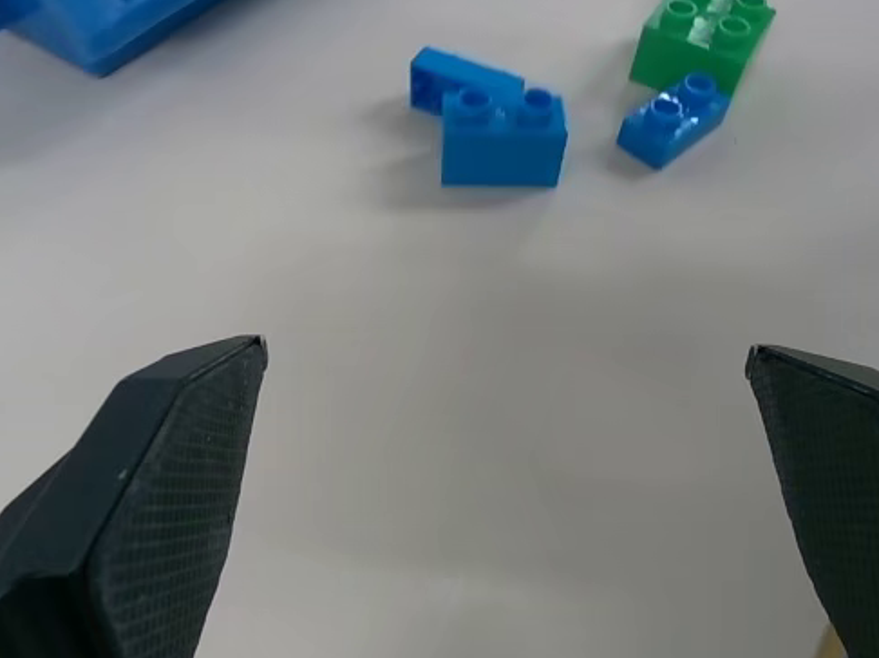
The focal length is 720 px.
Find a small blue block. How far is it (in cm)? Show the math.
Location: (689, 109)
Edge pixels: (631, 152), (716, 88)
Size in pixels = sqrt((716 - 631)^2 + (152 - 88)^2) = 106 px
Real size: about 2.9 cm
Distance = focal length * real size / size in pixels = 720 * 2.9 / 106 = 19.7 cm
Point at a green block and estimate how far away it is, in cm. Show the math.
Location: (706, 28)
Edge pixels: (647, 22), (754, 55)
Size in pixels = sqrt((754 - 647)^2 + (55 - 22)^2) = 112 px
Real size: about 3.3 cm
Distance = focal length * real size / size in pixels = 720 * 3.3 / 112 = 21.2 cm
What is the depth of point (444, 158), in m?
0.186
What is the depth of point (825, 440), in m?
0.082
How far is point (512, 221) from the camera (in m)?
0.178
